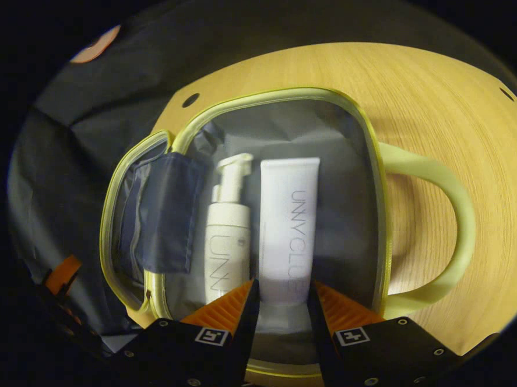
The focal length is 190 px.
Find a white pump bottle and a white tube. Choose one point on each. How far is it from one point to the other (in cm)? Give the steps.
White pump bottle: pixel (228, 217), depth ≈ 16.4 cm
White tube: pixel (287, 174), depth ≈ 13.4 cm
Offset in the image plane ≈ 6.5 cm
Depth offset = 16.4 − 13.4 = 3.0 cm
Total distance = √(offset in the image plane² + depth offset²) = √(6.5² + 3.0²) = 7.2 cm
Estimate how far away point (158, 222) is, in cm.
15.6
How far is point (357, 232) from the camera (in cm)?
15.1
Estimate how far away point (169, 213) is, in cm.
16.8
